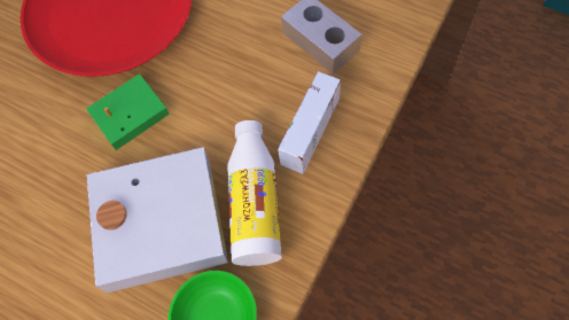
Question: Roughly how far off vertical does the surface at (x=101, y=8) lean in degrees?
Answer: 90 deg

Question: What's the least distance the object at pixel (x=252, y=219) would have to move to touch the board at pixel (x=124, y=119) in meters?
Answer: 0.087 m

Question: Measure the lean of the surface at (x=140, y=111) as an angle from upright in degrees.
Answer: 90 deg

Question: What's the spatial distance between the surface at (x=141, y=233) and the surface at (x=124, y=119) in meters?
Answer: 0.143 m

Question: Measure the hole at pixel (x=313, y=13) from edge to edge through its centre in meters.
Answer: 0.024 m

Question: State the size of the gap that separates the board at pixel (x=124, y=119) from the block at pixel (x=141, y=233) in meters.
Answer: 0.038 m

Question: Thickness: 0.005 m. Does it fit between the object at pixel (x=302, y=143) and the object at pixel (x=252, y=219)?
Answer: Yes

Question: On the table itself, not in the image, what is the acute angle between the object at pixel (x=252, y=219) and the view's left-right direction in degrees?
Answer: 85 deg

